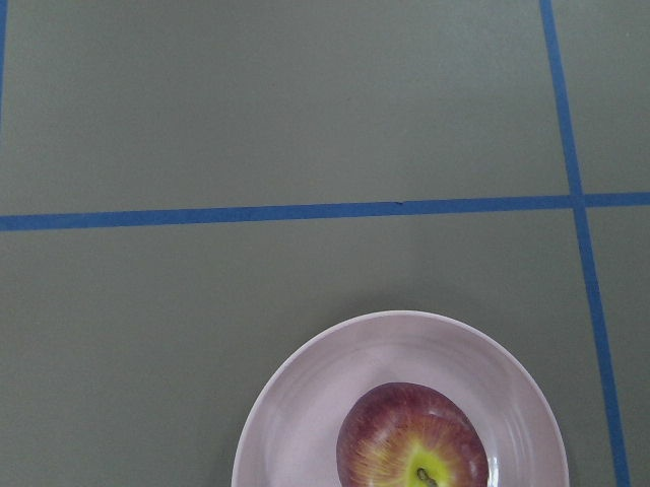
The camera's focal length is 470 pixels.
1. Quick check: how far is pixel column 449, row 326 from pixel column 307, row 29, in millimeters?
231 millimeters
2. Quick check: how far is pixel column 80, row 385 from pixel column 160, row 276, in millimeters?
80 millimeters
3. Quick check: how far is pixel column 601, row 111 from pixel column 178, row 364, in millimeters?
356 millimeters
